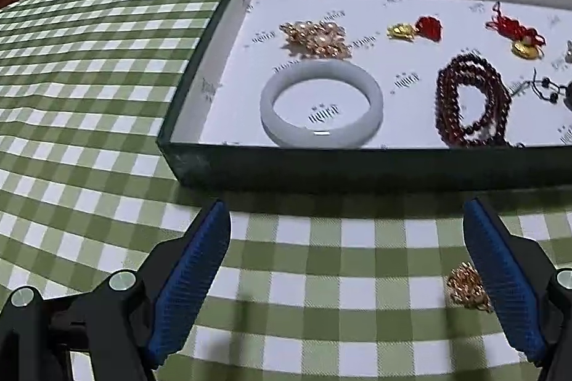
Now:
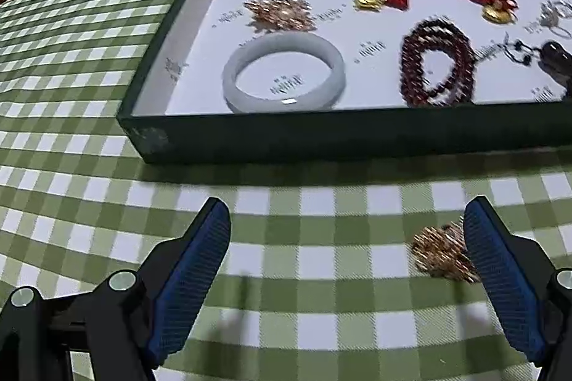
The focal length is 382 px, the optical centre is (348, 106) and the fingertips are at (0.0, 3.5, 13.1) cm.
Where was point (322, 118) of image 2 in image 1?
[365, 154]
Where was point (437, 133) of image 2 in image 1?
[473, 171]
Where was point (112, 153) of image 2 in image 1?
[144, 172]
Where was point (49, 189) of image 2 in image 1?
[76, 205]
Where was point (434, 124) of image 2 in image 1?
[470, 162]
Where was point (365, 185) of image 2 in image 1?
[401, 219]
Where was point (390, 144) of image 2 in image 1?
[427, 181]
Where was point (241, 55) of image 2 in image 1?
[278, 81]
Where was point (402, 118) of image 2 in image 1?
[446, 159]
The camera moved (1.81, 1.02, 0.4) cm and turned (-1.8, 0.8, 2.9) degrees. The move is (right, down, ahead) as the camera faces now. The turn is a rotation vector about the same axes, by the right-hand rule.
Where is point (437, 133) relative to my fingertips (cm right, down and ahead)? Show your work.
Same point in image 1: (473, 171)
Lens distortion: too large to triangulate
Estimated depth ≈ 16.4 cm
Right of the camera = (x − centre x) × depth / focal length = (437 − 348) × 16.4 / 382 = 3.8 cm
Down from the camera = (y − centre y) × depth / focal length = (133 − 106) × 16.4 / 382 = 1.2 cm
From the fingertips = (right, down, depth) − fingertips = (3.8, 1.2, 16.4) − (0.0, 3.5, 13.1) = (3.8, -2.3, 3.3) cm
Between the fingers? no
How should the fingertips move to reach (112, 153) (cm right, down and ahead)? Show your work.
Same point in image 1: (144, 172)
Lens distortion: too large to triangulate
Estimated depth ≈ 17.9 cm
Right of the camera ≈ -12.9 cm
Down from the camera ≈ 2.6 cm
From the fingertips = (right, down, depth) − fingertips = (-12.9, 2.6, 17.9) − (0.0, 3.5, 13.1) = (-12.9, -0.9, 4.8) cm
Between the fingers? no
